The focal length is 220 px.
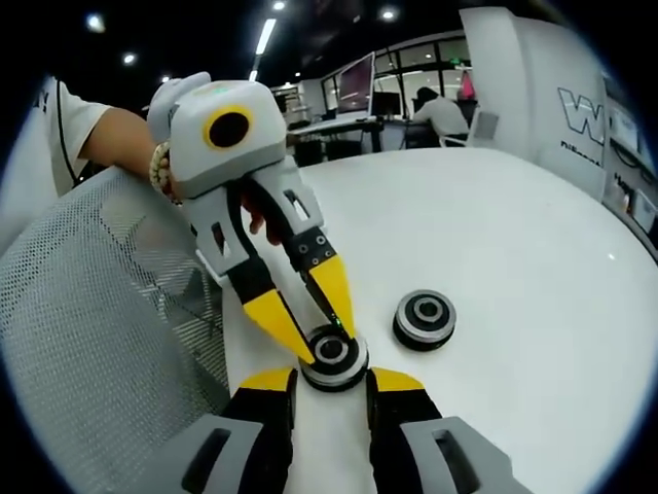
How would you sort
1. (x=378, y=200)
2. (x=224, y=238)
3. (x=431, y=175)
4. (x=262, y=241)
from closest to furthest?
(x=224, y=238) → (x=262, y=241) → (x=378, y=200) → (x=431, y=175)

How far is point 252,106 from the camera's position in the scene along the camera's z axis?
0.091m

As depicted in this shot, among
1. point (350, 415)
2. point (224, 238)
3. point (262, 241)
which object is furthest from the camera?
point (262, 241)

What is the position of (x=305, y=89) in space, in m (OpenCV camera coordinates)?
(-0.579, -3.831, 3.717)

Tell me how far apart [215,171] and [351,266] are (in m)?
0.146

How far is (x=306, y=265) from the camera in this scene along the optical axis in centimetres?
12.3

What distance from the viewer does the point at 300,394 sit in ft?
0.388

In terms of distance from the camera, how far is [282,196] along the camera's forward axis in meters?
0.133

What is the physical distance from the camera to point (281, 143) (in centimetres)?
11.9

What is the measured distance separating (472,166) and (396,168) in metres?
0.246

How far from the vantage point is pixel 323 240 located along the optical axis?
12.8 cm

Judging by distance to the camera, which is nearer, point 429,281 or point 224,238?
point 224,238

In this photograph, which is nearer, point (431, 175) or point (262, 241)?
point (262, 241)

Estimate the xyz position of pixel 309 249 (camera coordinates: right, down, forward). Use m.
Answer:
(-0.013, -0.007, 0.126)

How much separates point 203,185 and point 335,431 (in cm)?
16.6

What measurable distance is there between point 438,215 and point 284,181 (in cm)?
22.1

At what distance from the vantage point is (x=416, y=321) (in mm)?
130

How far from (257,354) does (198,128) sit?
152mm

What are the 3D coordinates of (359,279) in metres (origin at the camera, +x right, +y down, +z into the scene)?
(0.025, 0.016, 0.194)

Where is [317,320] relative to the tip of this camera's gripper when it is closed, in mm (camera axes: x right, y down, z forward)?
(-15, -16, 39)

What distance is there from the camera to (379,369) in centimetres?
9.6

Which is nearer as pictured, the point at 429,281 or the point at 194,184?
the point at 194,184

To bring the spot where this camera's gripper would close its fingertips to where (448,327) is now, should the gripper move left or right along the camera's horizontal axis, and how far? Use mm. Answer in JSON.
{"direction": "right", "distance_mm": 71}

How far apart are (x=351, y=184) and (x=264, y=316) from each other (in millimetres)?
338

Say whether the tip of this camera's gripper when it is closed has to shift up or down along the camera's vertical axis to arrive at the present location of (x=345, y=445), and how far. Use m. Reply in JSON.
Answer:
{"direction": "down", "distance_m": 0.041}

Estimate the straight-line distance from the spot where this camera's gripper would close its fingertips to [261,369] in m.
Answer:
0.056

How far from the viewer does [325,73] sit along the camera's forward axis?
352.7cm
